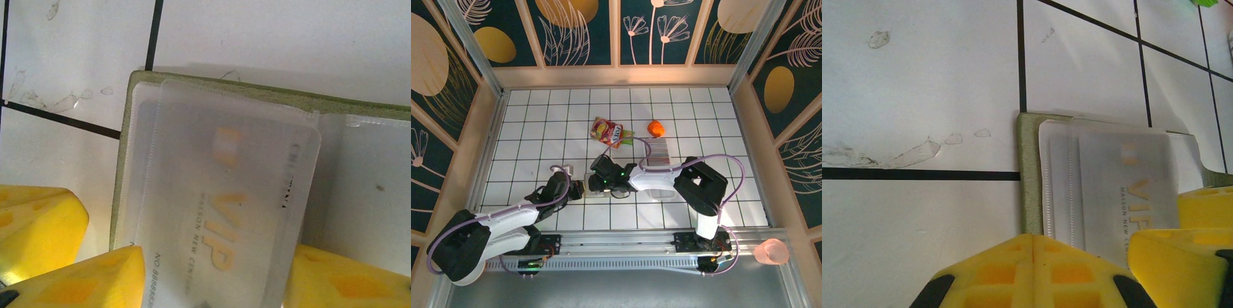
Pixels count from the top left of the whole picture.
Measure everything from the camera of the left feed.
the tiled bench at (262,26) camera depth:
0.101 m
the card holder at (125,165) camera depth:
0.118 m
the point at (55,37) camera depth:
0.143 m
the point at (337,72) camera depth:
0.092 m
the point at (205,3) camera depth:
0.109 m
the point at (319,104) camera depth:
0.090 m
